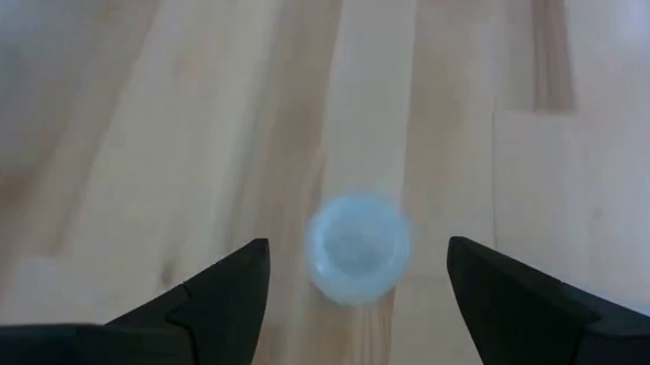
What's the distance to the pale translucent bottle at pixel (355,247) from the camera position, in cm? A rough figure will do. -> 16 centimeters
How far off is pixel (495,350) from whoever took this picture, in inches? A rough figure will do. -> 3 inches
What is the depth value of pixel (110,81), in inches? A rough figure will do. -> 8 inches
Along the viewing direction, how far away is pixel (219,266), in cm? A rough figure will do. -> 8 centimeters
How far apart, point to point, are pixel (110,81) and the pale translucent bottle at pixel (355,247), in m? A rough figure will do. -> 0.16 meters
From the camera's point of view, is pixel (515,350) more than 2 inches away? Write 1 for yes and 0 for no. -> 1
